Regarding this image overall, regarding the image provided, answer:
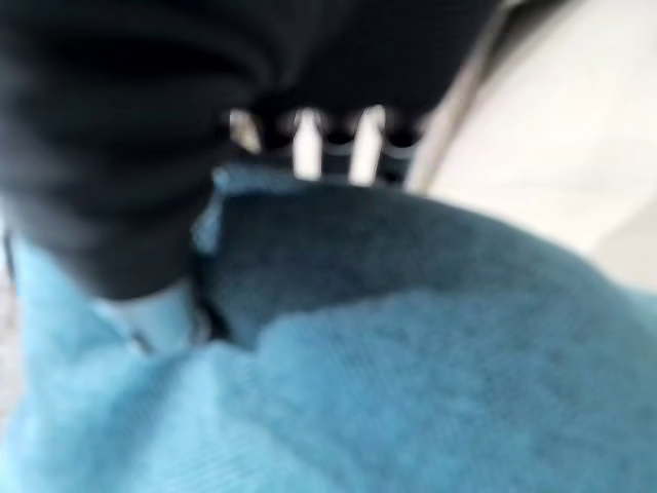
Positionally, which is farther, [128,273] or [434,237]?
[434,237]

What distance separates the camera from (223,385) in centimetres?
8.9

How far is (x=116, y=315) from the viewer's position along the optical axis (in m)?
0.08

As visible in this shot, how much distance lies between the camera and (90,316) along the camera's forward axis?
98 millimetres

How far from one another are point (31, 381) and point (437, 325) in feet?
0.38

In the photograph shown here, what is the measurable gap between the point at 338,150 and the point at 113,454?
114 mm

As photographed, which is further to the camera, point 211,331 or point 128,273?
point 211,331

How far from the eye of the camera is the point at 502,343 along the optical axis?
7.9 centimetres

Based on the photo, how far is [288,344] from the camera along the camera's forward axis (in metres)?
0.09

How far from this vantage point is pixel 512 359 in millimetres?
78

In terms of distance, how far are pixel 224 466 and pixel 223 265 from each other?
0.169ft

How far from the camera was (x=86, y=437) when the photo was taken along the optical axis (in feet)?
0.30

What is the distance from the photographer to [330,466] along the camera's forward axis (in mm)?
78

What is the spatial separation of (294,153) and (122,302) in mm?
73

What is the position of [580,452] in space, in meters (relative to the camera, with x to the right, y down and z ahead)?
(0.061, 0.043, 0.073)

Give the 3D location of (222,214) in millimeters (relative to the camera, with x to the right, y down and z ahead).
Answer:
(-27, -14, 96)

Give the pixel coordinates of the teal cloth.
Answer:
[411,390]
